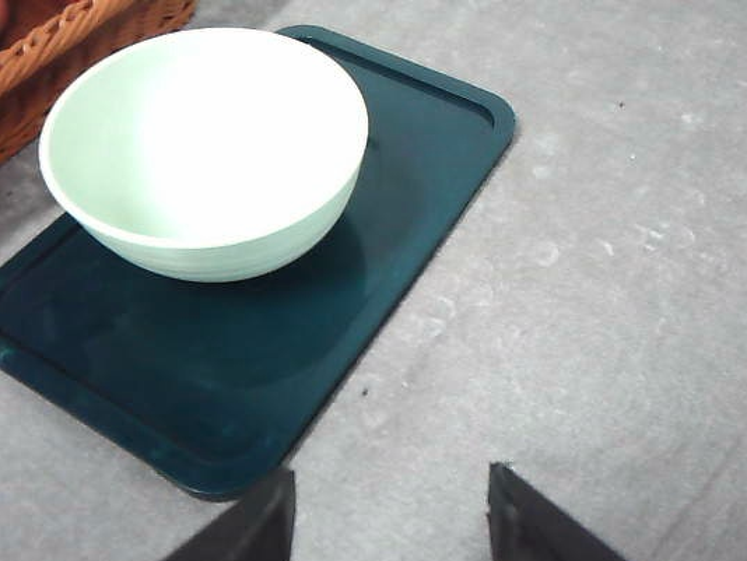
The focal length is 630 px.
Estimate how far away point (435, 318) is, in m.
0.294
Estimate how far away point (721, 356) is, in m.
0.287
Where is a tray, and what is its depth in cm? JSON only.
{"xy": [206, 378], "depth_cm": 27.0}
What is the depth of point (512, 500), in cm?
10.8
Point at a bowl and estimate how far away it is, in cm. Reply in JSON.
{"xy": [203, 150], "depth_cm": 31.8}
